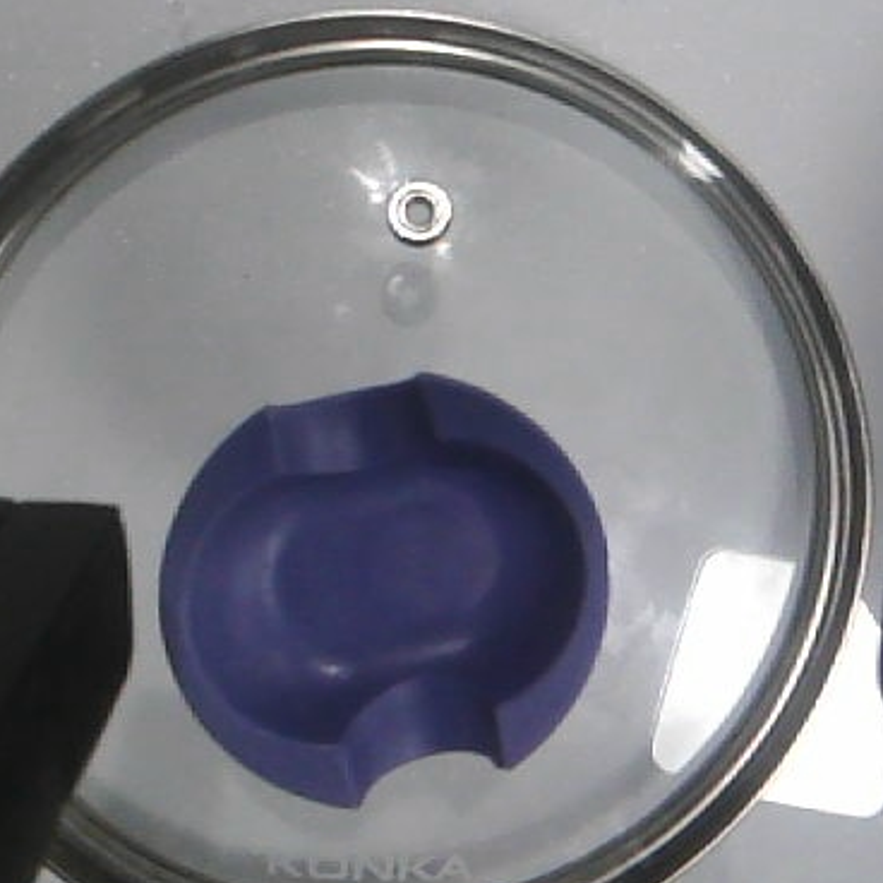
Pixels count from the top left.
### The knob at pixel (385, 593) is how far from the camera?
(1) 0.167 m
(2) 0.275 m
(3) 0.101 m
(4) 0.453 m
1

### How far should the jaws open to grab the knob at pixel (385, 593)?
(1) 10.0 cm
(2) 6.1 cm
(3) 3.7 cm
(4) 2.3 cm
2

